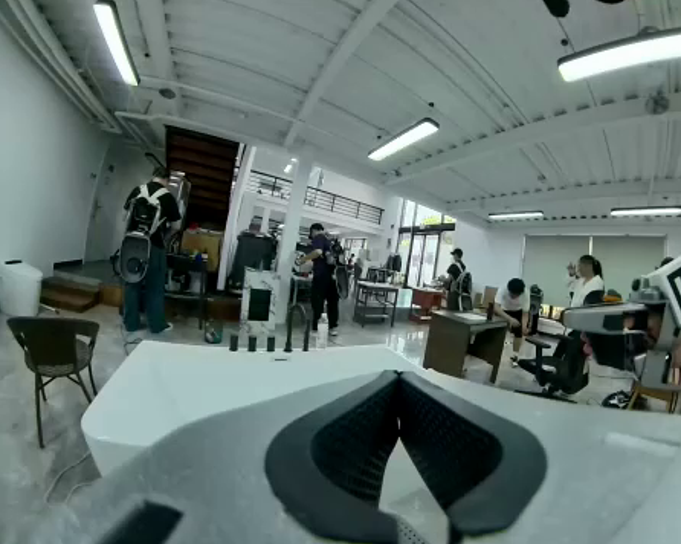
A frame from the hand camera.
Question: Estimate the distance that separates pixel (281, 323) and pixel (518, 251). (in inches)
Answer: 204.3 in

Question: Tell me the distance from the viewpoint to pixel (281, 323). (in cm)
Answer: 357.3 cm

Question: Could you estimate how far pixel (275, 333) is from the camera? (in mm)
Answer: 3155 mm

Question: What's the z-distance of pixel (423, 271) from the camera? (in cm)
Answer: 524.1 cm

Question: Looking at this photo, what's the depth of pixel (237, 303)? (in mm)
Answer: 3395 mm

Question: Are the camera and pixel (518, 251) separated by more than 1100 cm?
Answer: No

